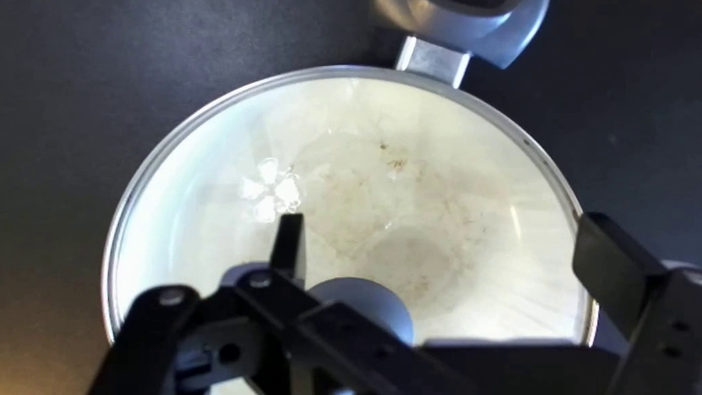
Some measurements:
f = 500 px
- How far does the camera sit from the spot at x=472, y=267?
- Roughly 0.349 metres
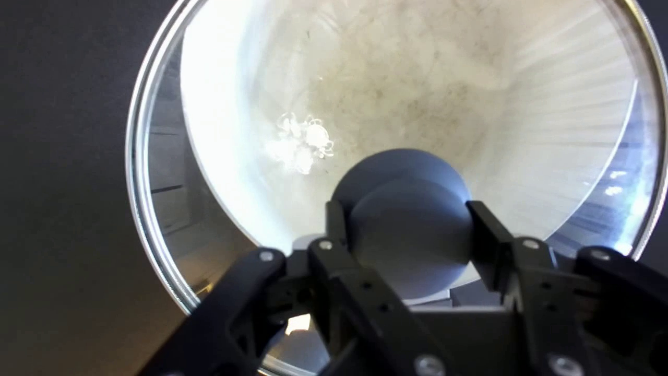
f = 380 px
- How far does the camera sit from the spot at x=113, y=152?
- Roughly 0.312 metres
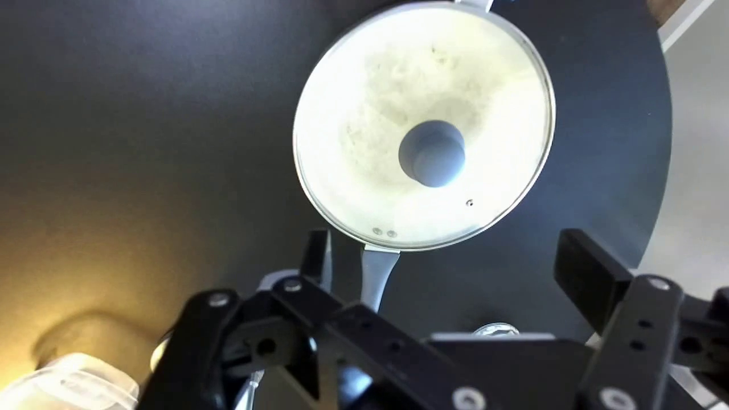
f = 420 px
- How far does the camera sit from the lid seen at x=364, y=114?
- Roughly 0.481 metres
